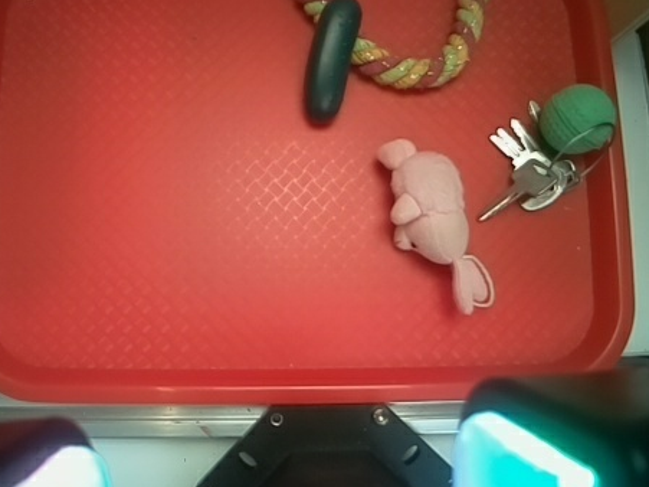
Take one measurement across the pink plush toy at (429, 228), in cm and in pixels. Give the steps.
Actual size ≈ 4.2 cm
Edges: (392, 239), (467, 217)
Size in the image = √((467 - 392)² + (239 - 217)²) = 78 px
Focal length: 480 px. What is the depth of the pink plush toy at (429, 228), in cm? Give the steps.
Depth = focal length · actual size / size in the image = 480 · 4.2 / 78 = 25.8 cm
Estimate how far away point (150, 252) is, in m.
0.284
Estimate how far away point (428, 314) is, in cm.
28.7
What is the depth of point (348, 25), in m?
0.263
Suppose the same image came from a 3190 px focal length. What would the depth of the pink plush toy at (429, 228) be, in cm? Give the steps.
Depth = focal length · actual size / size in the image = 3190 · 4.2 / 78 = 171.8 cm
